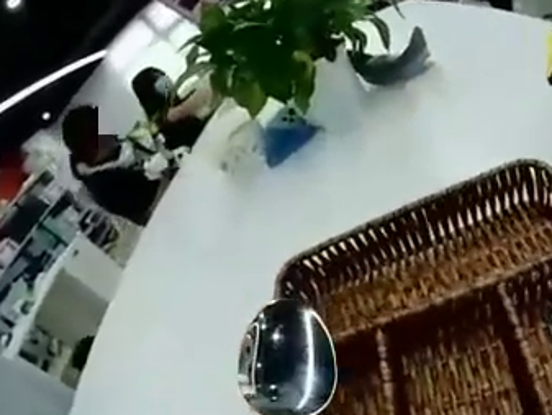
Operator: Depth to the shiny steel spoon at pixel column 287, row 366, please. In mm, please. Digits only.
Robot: 123
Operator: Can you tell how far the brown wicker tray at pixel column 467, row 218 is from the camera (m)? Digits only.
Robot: 0.257
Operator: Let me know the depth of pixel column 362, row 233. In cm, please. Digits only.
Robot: 27.5
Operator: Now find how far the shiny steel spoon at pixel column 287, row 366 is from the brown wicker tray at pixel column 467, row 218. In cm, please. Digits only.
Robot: 21.3
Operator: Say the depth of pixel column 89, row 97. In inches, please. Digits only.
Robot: 184.7
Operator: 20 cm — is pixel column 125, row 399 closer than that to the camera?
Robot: no
